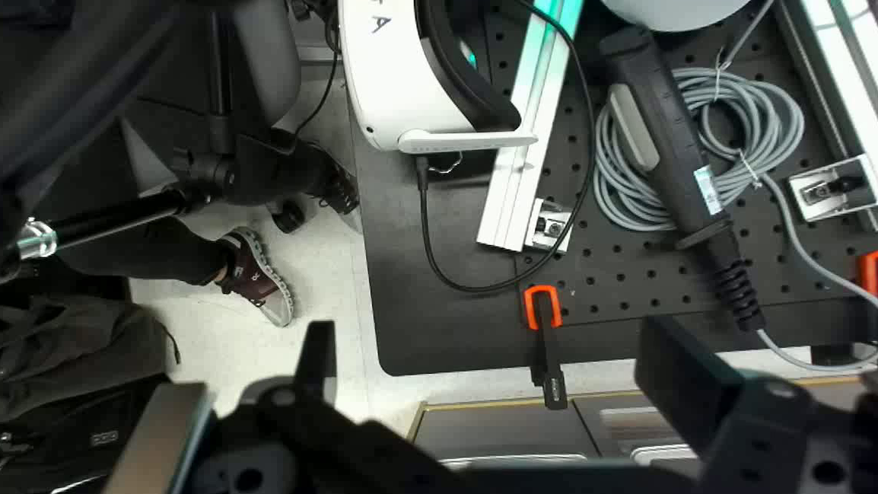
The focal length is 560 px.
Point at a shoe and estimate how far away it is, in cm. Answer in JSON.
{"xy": [252, 280], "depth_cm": 121.3}
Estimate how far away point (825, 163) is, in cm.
49.4
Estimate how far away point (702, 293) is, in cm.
52.1
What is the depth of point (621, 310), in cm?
53.4
